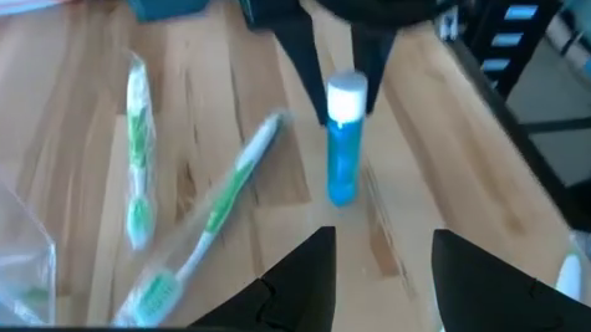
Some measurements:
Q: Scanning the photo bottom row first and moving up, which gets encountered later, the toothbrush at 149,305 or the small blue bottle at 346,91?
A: the small blue bottle
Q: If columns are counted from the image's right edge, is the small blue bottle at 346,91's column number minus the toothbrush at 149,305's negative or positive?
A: negative
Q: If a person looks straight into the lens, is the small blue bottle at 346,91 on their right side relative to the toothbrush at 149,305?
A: no
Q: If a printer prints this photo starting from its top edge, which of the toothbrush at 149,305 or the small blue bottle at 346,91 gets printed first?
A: the small blue bottle
